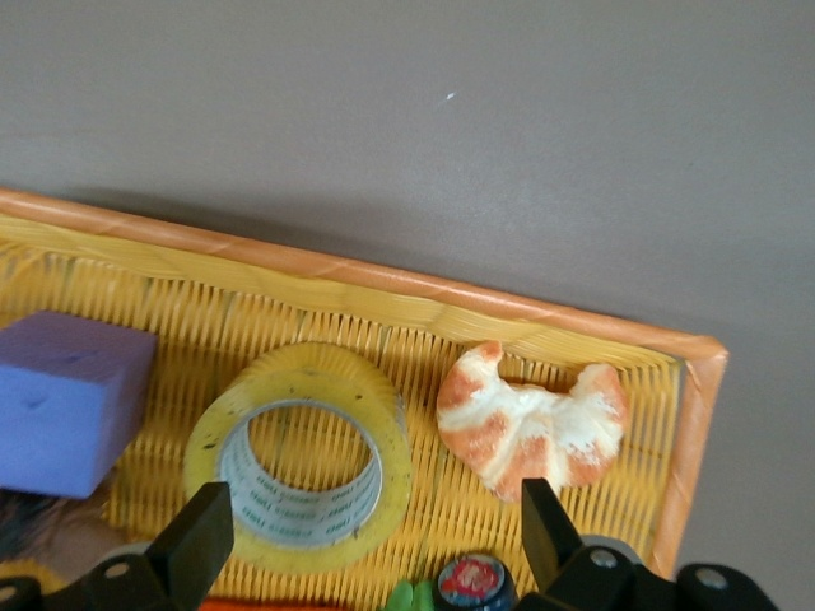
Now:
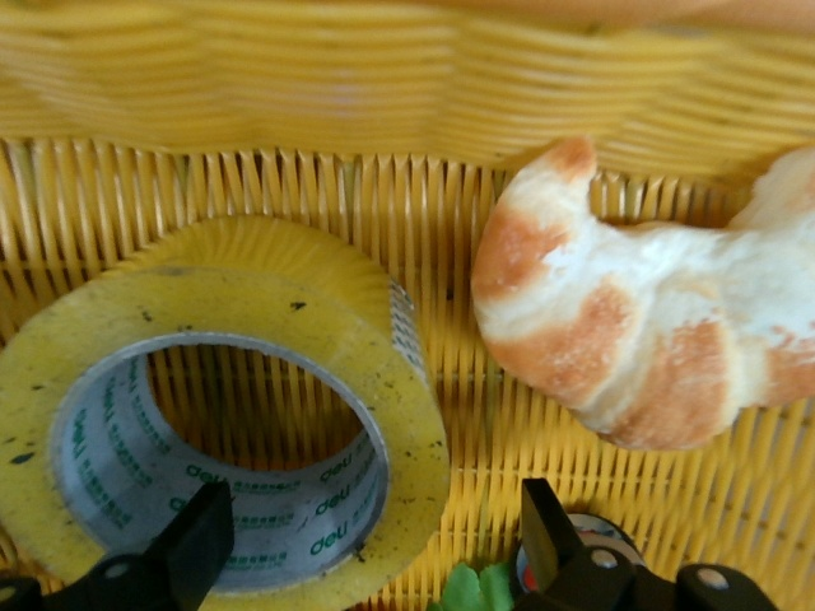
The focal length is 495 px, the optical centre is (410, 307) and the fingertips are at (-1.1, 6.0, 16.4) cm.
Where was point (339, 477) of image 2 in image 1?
[344, 498]
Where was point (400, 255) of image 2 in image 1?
[402, 377]
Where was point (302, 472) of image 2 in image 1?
[320, 494]
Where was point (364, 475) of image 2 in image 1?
[362, 495]
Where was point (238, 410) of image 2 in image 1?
[291, 450]
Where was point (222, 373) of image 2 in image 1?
[289, 426]
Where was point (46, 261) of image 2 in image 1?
[218, 348]
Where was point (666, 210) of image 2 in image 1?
[544, 378]
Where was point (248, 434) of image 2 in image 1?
[293, 465]
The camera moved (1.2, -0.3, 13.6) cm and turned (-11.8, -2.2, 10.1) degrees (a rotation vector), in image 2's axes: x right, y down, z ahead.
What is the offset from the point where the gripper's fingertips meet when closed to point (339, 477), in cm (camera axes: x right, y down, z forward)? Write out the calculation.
Same point in image 1: (344, 498)
Lens distortion: small
Corrected for the turn = (344, 498) rotated by (11.8, 2.2, -10.1) degrees = (390, 394)
Shift in y = 394 - 477 = -83 px
Pixels from centre = 394 - 307 = 87 px
Depth = (focal length * move down - pixels from centre * move ahead) / shift = (495 * (-0.3) - 87 * 13.6) / (-83) = (-148.5 - 1183.2) / (-83) = -1331.7 / (-83) = 16.0 cm
Right of the camera = (x - centre x) * depth / focal length = (339 - 410) * 16.0 / 495 = -2.3 cm
Down from the camera = (y - centre y) * depth / focal length = (477 - 307) * 16.0 / 495 = 5.5 cm
From the fingertips = (right, down, depth) - fingertips = (-2.3, 5.5, 16.0) - (-1.1, 6.0, 16.4) = (-1.2, -0.5, -0.4) cm
Would the fingertips close on that exact spot? yes
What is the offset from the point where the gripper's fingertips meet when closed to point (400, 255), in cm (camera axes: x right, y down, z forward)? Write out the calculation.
Same point in image 1: (402, 377)
Lens distortion: small, but the point shifts too little to triangulate reliably
Estimated depth: about 15.4 cm
Right of the camera = (x - centre x) * depth / focal length = (400 - 410) * 15.4 / 495 = -0.3 cm
Down from the camera = (y - centre y) * depth / focal length = (255 - 307) * 15.4 / 495 = -1.6 cm
From the fingertips = (right, down, depth) - fingertips = (-0.3, -1.6, 15.4) - (-1.1, 6.0, 16.4) = (0.8, -7.6, -1.0) cm
Would the fingertips close on that exact spot? no
